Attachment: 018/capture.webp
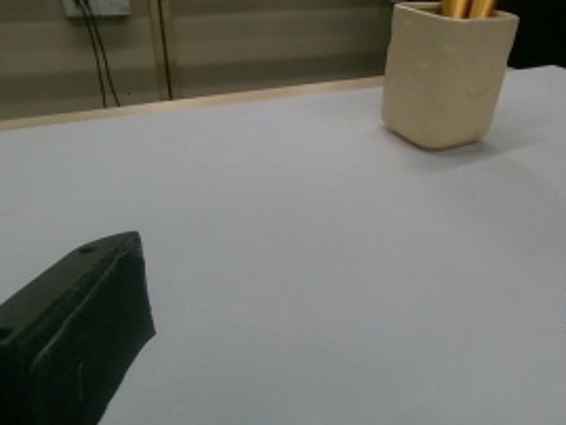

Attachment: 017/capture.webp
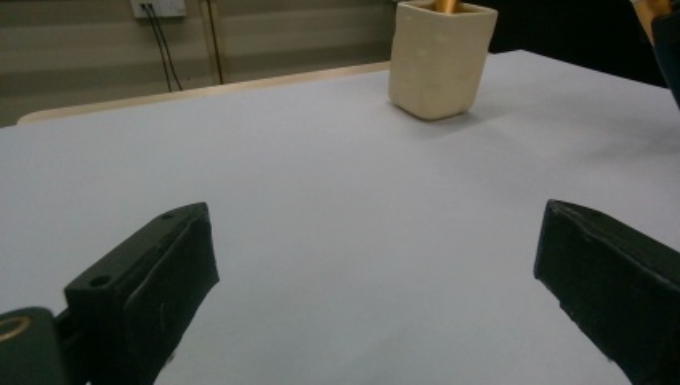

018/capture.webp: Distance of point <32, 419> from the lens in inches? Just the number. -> 2.5
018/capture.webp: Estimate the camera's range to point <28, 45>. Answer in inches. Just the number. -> 50.7
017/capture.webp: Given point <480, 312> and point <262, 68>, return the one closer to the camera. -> point <480, 312>
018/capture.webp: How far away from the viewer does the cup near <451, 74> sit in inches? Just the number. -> 13.7
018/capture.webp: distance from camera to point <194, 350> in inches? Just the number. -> 8.2
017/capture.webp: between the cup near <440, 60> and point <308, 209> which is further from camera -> cup near <440, 60>
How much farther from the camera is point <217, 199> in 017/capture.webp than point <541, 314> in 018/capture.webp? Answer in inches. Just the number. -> 1.4
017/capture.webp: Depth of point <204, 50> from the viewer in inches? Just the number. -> 53.8
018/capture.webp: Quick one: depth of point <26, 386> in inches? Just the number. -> 2.4
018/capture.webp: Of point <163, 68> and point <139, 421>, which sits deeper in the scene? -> point <163, 68>
